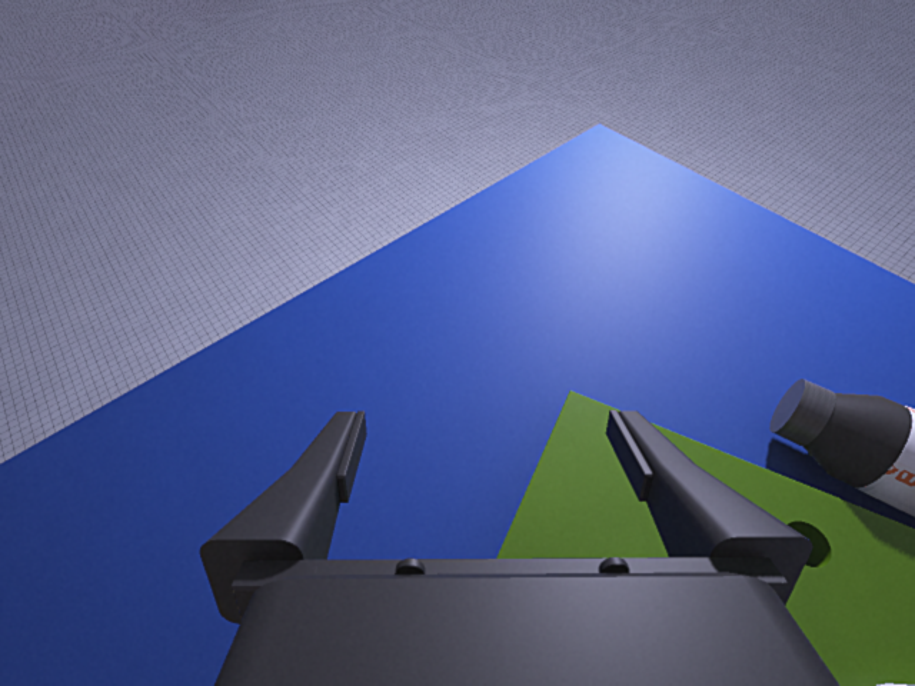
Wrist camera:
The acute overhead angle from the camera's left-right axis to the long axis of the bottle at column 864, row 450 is 34°.
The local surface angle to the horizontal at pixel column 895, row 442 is 26°.
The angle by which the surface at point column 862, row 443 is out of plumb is 41°.
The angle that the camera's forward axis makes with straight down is 35°.
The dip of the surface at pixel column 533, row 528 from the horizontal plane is 0°.
